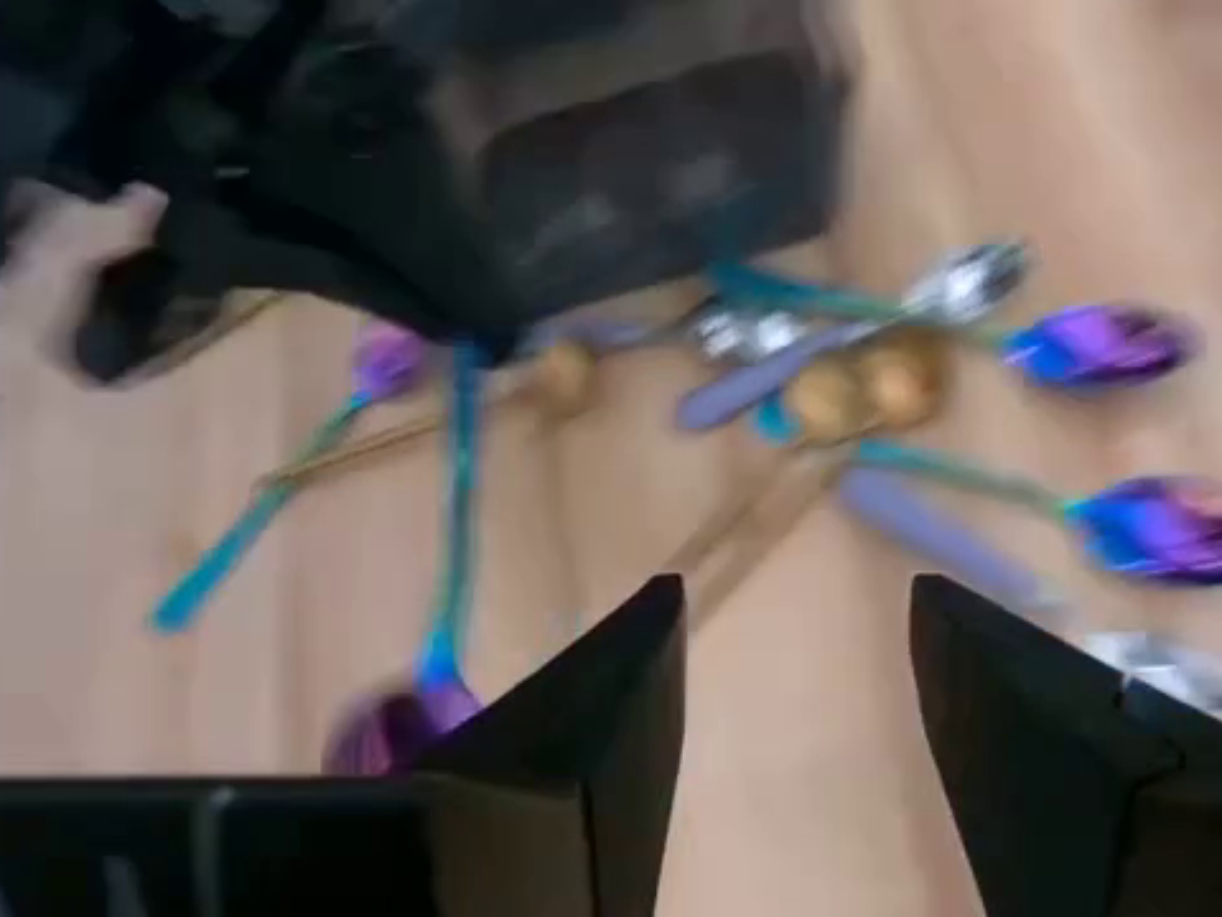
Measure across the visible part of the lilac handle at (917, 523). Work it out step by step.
True size ≈ 10.0 cm
Edges: (843, 474), (1053, 614)
Apparent size = √((1053 - 843)² + (614 - 474)²) = 252 px
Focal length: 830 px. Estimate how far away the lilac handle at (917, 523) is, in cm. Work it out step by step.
Depth = focal length × true size / apparent size = 830 × 10.0 / 252 = 32.9 cm
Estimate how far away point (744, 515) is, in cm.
35.7
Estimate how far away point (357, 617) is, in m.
0.368
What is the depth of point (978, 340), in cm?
36.8
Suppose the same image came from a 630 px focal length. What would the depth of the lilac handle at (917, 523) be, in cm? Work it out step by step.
Depth = focal length × true size / apparent size = 630 × 10.0 / 252 = 25.0 cm
